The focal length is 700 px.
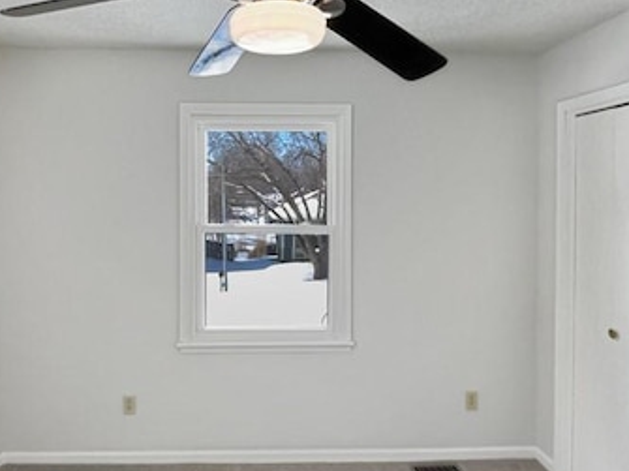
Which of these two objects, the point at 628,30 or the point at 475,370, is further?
the point at 475,370

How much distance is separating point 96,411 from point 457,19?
285 cm

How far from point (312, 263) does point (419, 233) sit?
0.65m

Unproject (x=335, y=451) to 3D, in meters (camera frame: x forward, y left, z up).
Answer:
(4.07, -0.12, -1.28)

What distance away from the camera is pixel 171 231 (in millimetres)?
4004

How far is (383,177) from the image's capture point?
413 centimetres

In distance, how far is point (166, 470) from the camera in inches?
153

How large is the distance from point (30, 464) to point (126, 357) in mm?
834

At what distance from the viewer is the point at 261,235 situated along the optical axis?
4.11m

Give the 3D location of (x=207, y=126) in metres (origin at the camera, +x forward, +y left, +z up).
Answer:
(4.06, 0.62, 0.62)

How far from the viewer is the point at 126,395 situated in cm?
397

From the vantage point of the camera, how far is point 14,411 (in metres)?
3.92

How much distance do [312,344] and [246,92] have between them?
4.90 ft

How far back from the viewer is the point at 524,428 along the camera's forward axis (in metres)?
4.21

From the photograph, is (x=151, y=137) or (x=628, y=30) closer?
(x=628, y=30)

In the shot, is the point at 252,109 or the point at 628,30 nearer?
the point at 628,30

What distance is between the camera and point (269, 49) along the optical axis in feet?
5.45

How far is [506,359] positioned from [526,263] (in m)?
0.58

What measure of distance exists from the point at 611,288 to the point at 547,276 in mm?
659

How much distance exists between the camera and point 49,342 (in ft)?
12.9

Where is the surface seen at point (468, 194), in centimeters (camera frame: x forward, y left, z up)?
(418, -89, 23)
